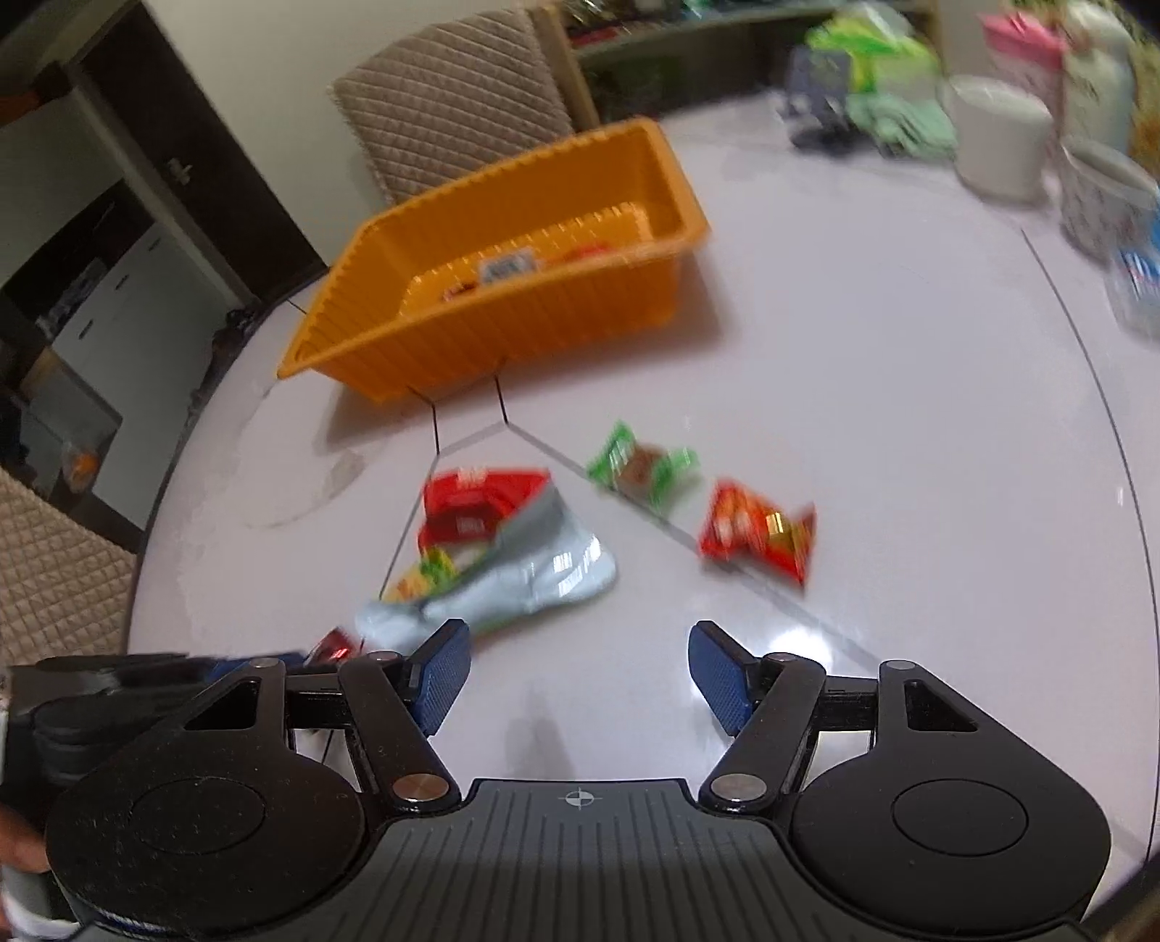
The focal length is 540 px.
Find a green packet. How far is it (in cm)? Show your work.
Location: (646, 472)
Edge pixels: (605, 447), (677, 482)
Size in pixels = √((677 − 605)² + (482 − 447)²) = 80 px
Actual size ≈ 3.8 cm
Depth = focal length × actual size / size in pixels = 540 × 3.8 / 80 = 25.6 cm
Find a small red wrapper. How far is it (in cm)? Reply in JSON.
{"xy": [743, 521], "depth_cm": 20.5}
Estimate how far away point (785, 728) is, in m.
0.07
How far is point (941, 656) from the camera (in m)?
0.17
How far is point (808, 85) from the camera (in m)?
0.34
